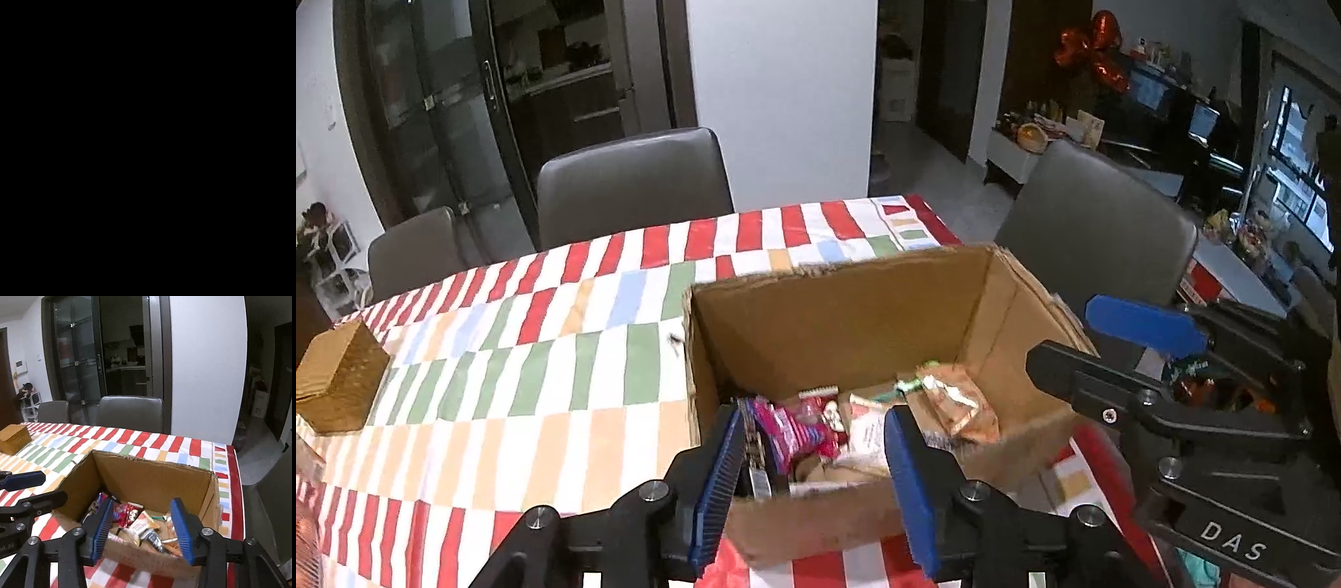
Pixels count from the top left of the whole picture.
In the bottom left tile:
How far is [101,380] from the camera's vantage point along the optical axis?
155.4 centimetres

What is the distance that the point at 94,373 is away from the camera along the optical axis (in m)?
1.57

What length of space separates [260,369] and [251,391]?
2.018 feet

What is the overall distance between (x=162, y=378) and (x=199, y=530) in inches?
55.29

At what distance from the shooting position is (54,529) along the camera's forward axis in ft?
0.94

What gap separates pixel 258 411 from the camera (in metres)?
2.68

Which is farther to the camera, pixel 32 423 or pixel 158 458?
pixel 32 423

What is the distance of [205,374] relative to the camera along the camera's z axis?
1110mm

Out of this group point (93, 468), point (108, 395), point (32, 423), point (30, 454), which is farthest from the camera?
point (108, 395)

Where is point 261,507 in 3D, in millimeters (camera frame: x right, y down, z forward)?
(558, 291, 555)

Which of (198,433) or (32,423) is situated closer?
(32,423)

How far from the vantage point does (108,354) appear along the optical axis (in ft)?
11.59

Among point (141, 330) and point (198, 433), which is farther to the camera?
point (141, 330)

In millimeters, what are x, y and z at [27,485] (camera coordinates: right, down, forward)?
(-133, 45, 135)

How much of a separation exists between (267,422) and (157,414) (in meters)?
3.03

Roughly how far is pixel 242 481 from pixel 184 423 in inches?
32.30

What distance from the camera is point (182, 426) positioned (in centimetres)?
142.1

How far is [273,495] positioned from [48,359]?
244.7 centimetres

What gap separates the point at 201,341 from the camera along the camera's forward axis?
38.44 inches

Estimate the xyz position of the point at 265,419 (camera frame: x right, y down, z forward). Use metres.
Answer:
(2.520, -0.544, 2.621)

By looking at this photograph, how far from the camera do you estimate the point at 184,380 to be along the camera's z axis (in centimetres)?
120.1

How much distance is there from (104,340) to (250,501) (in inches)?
163.07

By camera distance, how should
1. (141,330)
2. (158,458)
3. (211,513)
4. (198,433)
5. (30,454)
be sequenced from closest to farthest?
(211,513)
(158,458)
(30,454)
(198,433)
(141,330)
